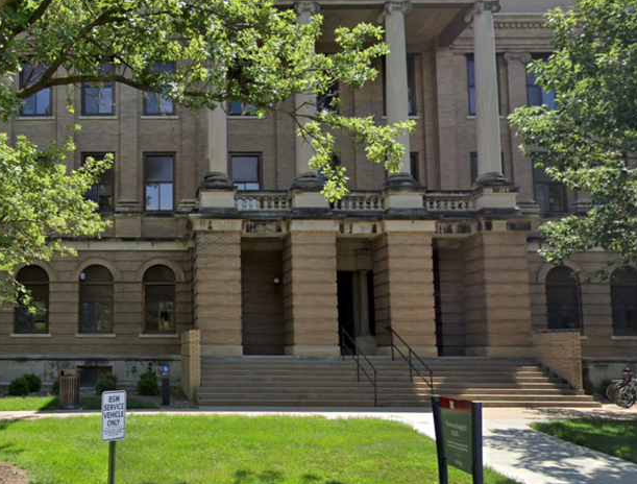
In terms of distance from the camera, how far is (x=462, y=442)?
343 inches

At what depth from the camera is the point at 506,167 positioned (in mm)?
30617

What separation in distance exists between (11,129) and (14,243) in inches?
573

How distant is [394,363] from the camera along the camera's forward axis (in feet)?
74.7

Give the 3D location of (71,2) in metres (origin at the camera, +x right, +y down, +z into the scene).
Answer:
(-4.57, -4.43, 13.24)

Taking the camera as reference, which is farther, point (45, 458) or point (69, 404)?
point (69, 404)

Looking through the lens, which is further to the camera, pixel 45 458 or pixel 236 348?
pixel 236 348

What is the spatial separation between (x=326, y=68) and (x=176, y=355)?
17.3 metres

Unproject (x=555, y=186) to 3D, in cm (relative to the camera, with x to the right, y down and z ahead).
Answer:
(985, -233, 3078)

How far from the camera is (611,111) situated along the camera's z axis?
51.8 ft

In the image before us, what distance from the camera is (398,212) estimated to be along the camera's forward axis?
82.3ft

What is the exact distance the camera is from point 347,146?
30.0 metres

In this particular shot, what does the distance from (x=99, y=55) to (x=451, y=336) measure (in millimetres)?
19874

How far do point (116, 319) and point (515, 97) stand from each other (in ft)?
60.7

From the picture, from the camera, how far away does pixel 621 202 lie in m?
16.7

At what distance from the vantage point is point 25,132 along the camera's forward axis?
28714 millimetres

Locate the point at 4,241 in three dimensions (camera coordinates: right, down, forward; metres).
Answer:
(-6.57, -0.01, 15.05)

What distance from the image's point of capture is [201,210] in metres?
24.3

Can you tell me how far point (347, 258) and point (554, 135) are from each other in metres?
11.3

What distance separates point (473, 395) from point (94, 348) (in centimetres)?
1428

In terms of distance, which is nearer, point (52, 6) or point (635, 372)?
point (52, 6)

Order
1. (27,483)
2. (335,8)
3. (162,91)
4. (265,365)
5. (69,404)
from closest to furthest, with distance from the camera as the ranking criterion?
(27,483), (162,91), (69,404), (265,365), (335,8)

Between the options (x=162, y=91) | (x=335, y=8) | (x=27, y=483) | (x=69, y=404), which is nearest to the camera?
(x=27, y=483)
